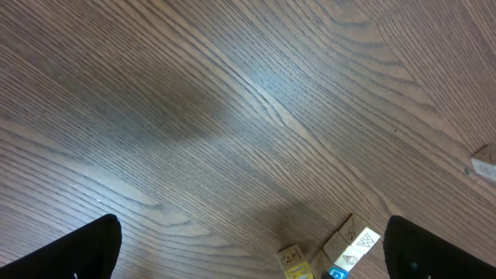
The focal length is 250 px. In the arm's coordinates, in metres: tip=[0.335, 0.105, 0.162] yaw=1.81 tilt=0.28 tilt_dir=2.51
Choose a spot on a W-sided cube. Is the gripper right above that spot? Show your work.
W-sided cube: pixel (484, 157)
Spot straight below the gripper: (213, 127)
Gap right in the image ≈ 0.352 m
Gap up in the image ≈ -0.050 m
Image right, in the arm's axes = (cos(yaw), sin(yaw)) = (cos(1.81), sin(1.81)) = (-0.237, 0.972)
Image up, in the arm's axes = (-sin(yaw), cos(yaw)) = (-0.972, -0.237)
Move = gap right * image right + gap up * image up = 0.352 * (-0.237, 0.972) + (-0.050) * (-0.972, -0.237) = (-0.035, 0.354) m
New position = tip + move = (0.335, 0.105) + (-0.035, 0.354) = (0.300, 0.459) m
Length of the move = sqrt((-0.035)^2 + 0.354^2) = 0.356 m
Lined up (within 0.02 m)? 0.356 >= 0.02, so no
